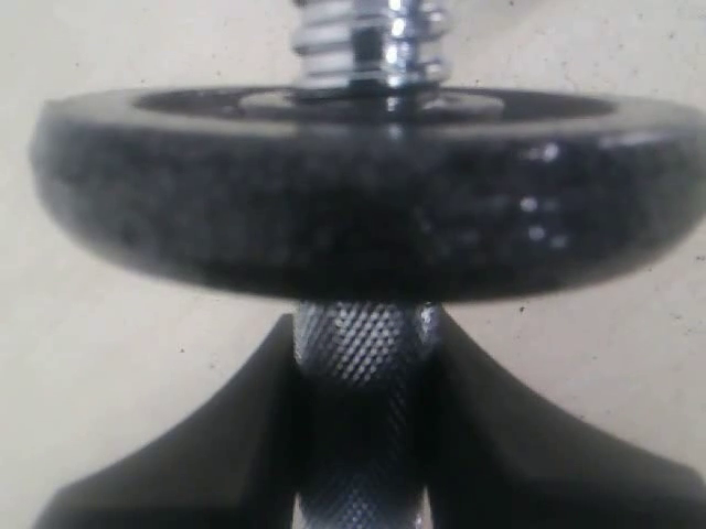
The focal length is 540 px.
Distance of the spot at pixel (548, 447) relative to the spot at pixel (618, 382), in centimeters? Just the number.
11.8
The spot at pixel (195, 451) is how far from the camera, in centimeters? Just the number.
6.9
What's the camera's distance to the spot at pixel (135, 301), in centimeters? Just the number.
25.0
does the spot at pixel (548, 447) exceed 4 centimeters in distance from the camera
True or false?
True
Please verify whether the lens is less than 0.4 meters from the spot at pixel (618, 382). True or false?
True
